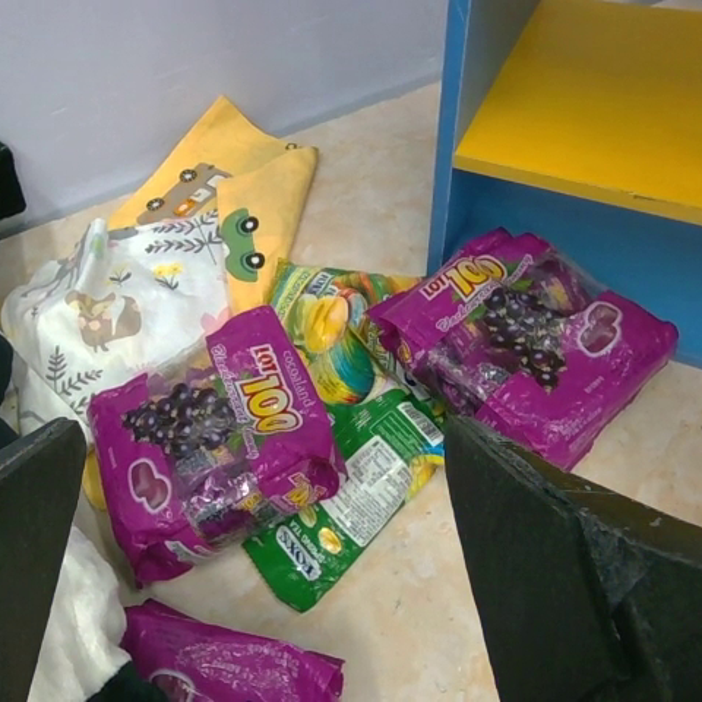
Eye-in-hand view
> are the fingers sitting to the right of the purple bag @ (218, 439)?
Yes.
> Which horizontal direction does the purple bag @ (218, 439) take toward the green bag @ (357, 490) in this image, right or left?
Right.
